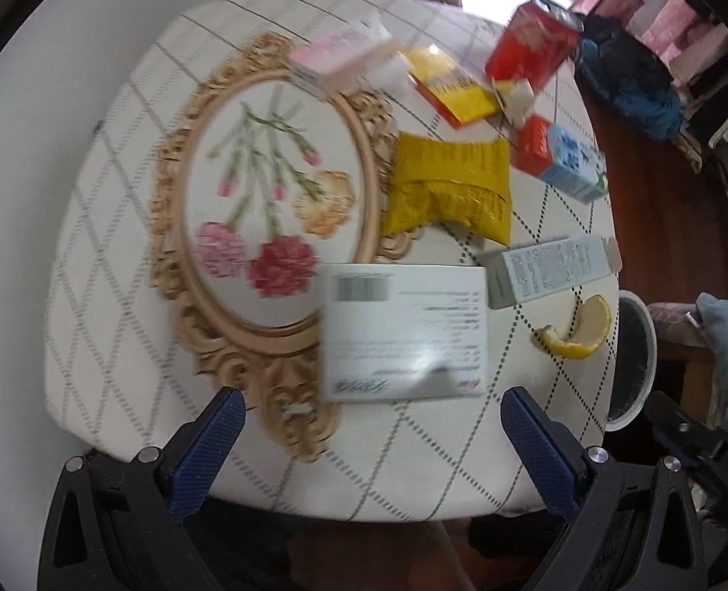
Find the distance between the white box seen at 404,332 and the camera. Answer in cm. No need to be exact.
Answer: 14
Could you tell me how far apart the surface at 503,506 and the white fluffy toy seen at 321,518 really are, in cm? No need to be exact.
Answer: not in the image
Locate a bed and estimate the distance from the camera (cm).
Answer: not in this picture
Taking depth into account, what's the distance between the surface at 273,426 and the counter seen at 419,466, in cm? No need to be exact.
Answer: 10
